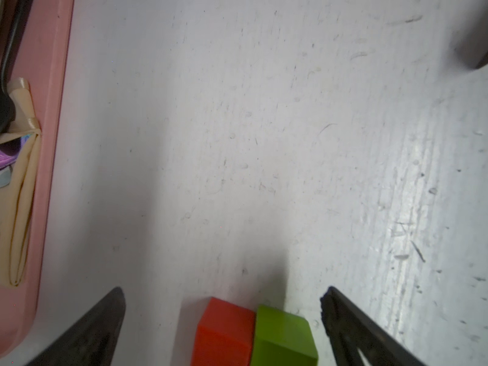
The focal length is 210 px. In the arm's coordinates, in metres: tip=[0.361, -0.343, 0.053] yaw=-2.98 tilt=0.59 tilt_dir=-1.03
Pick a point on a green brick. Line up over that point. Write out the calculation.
Green brick: at (284, 346)
Spot straight below the gripper: (237, 267)
Offset right in the image ≈ 0.027 m
Offset up in the image ≈ -0.026 m
Image right, in the arm's axes = (cos(yaw), sin(yaw)) = (cos(-2.98), sin(-2.98)) = (-0.987, -0.161)
Image up, in the arm's axes = (-sin(yaw), cos(yaw)) = (0.161, -0.987)
Move = offset right × image right + offset up × image up = 0.027 × (-0.987, -0.161) + (-0.026) × (0.161, -0.987) = (-0.031, 0.021) m
New position = tip + move = (0.361, -0.343) + (-0.031, 0.021) = (0.330, -0.322) m
Distance to move = √((-0.031)² + 0.021²) = 0.037 m
Lined up to begin with (within 0.02 m)? 0.037 ≥ 0.02, so no
